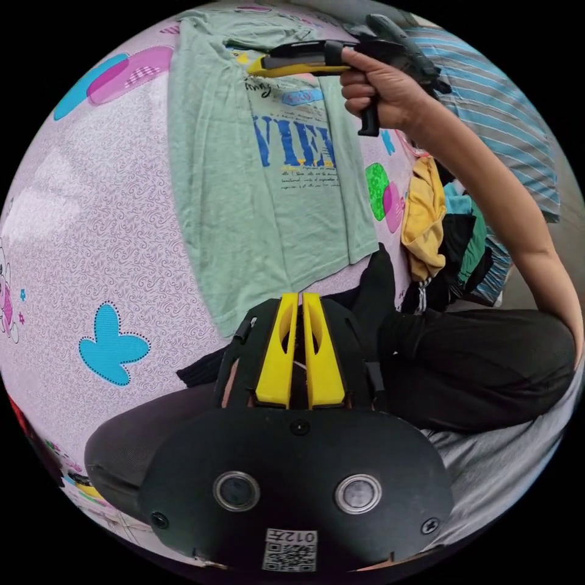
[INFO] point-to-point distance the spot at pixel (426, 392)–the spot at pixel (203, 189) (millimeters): 478
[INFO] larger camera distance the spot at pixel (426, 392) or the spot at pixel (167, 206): spot at pixel (426, 392)
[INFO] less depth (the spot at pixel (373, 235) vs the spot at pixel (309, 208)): spot at pixel (309, 208)
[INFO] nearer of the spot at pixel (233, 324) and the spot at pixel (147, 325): spot at pixel (147, 325)
